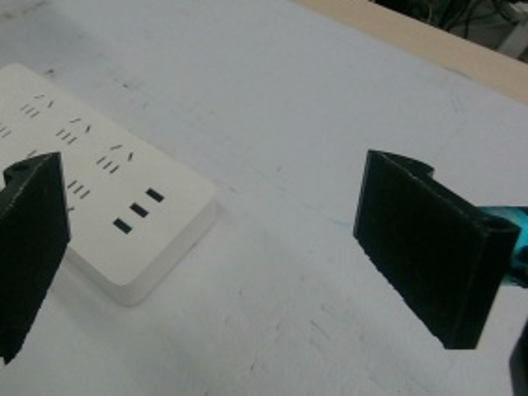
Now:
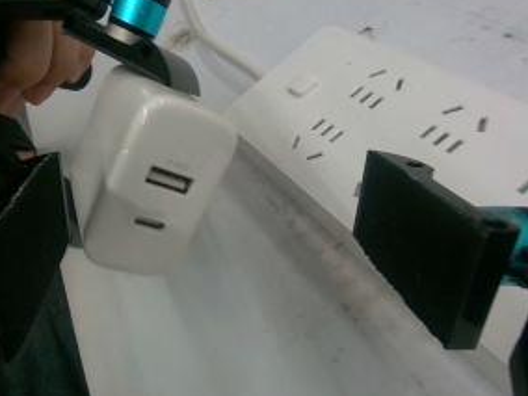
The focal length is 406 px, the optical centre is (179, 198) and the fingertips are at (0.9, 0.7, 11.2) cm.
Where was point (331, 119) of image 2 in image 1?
[4, 123]
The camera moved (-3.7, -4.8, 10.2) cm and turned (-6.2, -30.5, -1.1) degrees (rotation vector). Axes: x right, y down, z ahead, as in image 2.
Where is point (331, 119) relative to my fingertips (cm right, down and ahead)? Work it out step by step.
Match in image 1: (4, 123)
Lens distortion: small
Without the rotation = (4, 123) rotated by (6.2, 30.5, 1.1) degrees = (231, 82)
Shift in x = 231 − 331 = -100 px
Pixels from centre = 231 − 179 = 52 px
Depth = (focal length × move right − pixels from centre × move ahead) ÷ shift = (406 × (-3.7) − 52 × 10.2) ÷ (-100) = (-1502.2 − 530.4) ÷ (-100) = -2032.6 ÷ (-100) = 20.3 cm
Right of the camera = (x − centre x) × depth ÷ focal length = (331 − 179) × 20.3 ÷ 406 = 7.6 cm
Down from the camera = (y − centre y) × depth ÷ focal length = (119 − 198) × 20.3 ÷ 406 = -4.0 cm
Offset = (right, down, depth) − fingertips = (7.6, -4.0, 20.3) − (0.9, 0.7, 11.2) = (6.7, -4.7, 9.1) cm
Between the fingers? no
